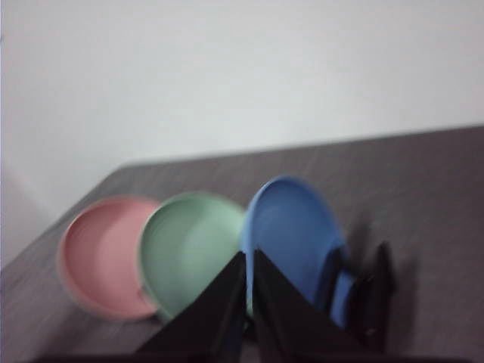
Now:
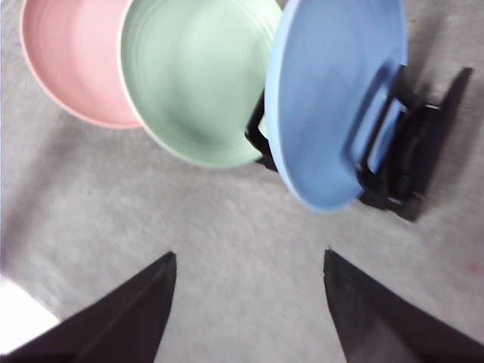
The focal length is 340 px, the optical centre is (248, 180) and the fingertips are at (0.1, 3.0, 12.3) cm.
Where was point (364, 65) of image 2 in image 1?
[313, 253]
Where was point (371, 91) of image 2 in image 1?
[325, 272]
